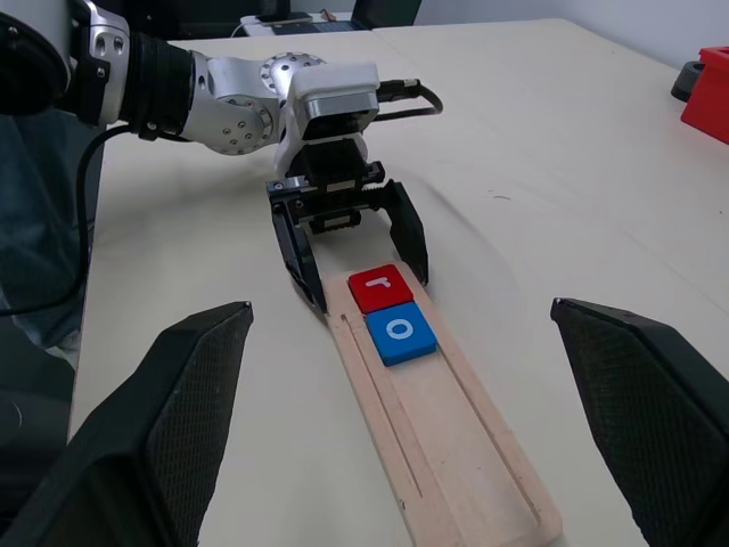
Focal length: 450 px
Q: The surface at <506, 474> is further than the surface at <195, 449> by how much? Report lengths in inches.
A: 5.3
